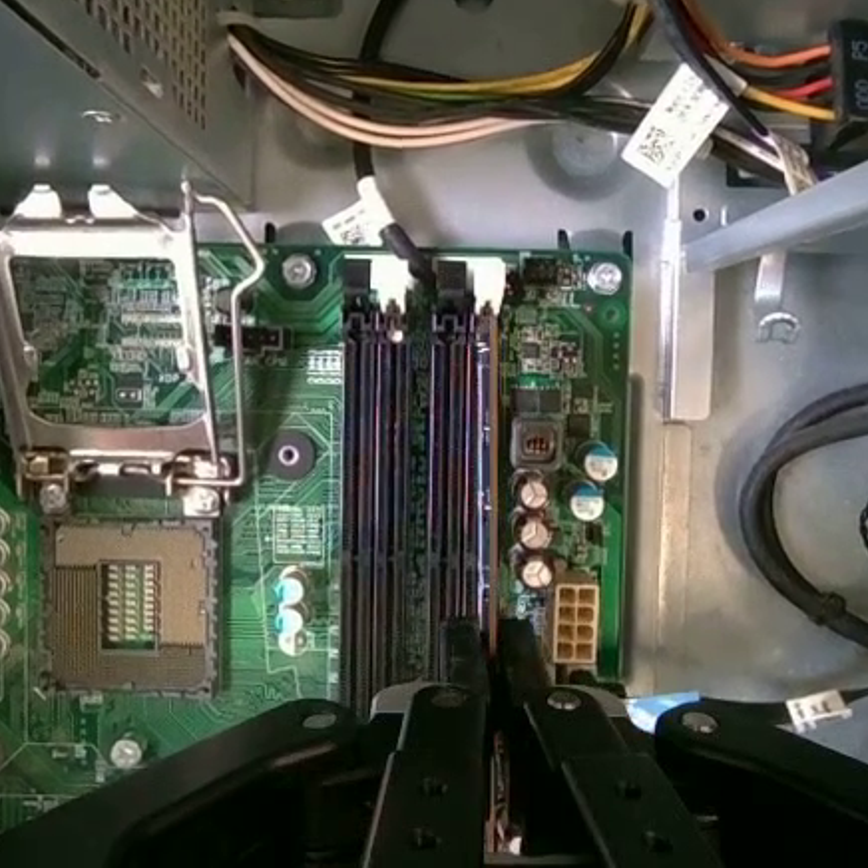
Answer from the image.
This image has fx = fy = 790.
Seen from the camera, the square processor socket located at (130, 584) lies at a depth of 0.186 meters.
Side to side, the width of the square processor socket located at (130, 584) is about 0.039 meters.
